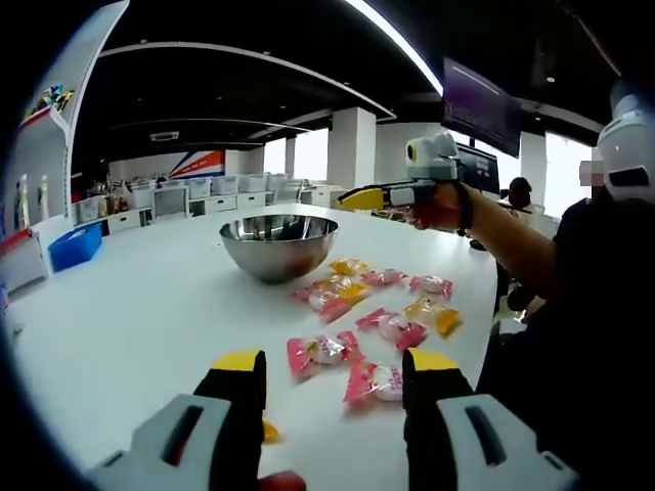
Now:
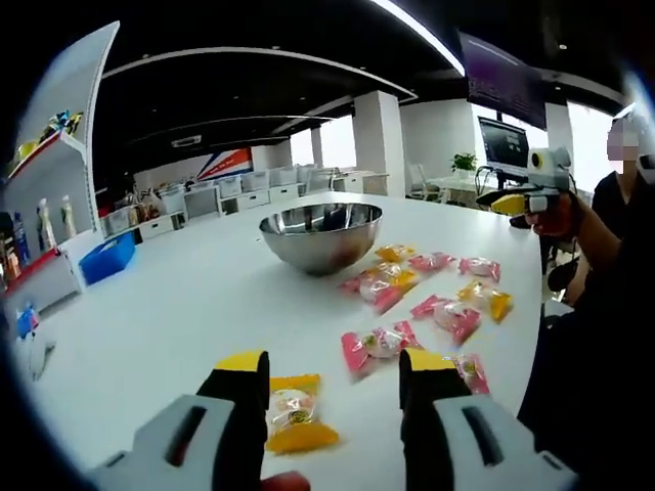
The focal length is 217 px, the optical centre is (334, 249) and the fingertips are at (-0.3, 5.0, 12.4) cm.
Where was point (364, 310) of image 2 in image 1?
[312, 319]
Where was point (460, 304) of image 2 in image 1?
[406, 318]
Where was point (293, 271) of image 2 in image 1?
[248, 277]
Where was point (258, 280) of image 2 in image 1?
[215, 284]
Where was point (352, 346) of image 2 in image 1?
[296, 350]
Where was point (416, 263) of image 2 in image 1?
[367, 278]
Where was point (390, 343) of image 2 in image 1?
[331, 350]
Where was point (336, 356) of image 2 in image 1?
[281, 359]
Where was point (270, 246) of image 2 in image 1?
[229, 251]
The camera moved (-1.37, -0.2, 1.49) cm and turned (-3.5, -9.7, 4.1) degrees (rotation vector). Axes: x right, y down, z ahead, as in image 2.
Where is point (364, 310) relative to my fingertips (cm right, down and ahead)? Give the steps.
Same point in image 1: (312, 319)
Lens distortion: too large to triangulate
Estimated depth ≈ 25.2 cm
Right of the camera ≈ 3.6 cm
Down from the camera ≈ 7.4 cm
From the fingertips = (right, down, depth) - fingertips = (3.6, 7.4, 25.2) - (-0.3, 5.0, 12.4) = (3.9, 2.4, 12.8) cm
Is that point where the fingertips would close? no
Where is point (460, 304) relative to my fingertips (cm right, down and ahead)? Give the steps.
Same point in image 1: (406, 318)
Lens distortion: too large to triangulate
Estimated depth ≈ 21.0 cm
Right of the camera ≈ 14.2 cm
Down from the camera ≈ 6.2 cm
From the fingertips = (right, down, depth) - fingertips = (14.2, 6.2, 21.0) - (-0.3, 5.0, 12.4) = (14.5, 1.2, 8.6) cm
Is that point where the fingertips would close? no
